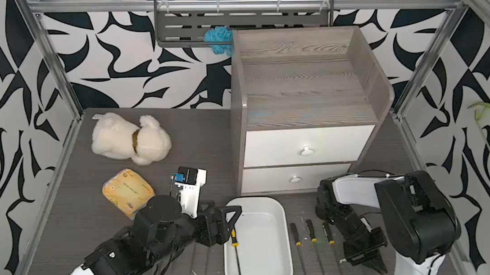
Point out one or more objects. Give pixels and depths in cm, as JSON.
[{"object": "teal cloth ball", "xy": [220, 39], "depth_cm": 92.1}, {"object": "white plush dog toy", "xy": [114, 137], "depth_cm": 99.9}, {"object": "green hoop hanger", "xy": [481, 106], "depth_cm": 85.5}]
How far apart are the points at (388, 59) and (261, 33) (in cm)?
51.0
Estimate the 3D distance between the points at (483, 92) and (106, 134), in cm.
102.9
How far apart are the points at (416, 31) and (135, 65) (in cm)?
88.5
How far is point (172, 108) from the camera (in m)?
1.252
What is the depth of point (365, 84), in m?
0.815
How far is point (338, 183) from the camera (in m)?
0.741
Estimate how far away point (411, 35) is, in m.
1.049
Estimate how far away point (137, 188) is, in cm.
97.7
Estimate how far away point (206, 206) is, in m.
0.720
